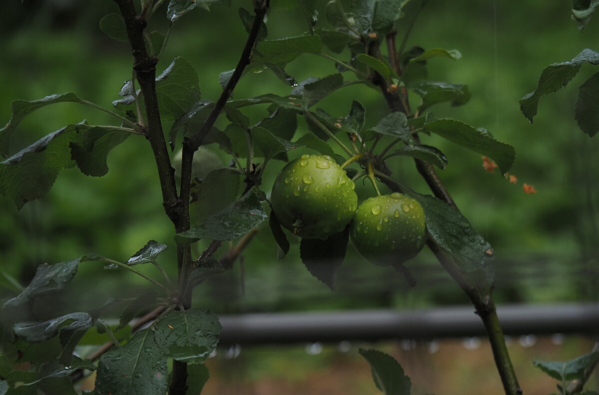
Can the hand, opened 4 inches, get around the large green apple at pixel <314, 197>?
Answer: Yes
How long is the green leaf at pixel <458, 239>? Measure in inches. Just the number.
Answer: 2.9
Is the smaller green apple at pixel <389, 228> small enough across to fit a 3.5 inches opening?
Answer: Yes
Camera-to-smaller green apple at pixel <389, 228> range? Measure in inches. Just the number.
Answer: 23.4
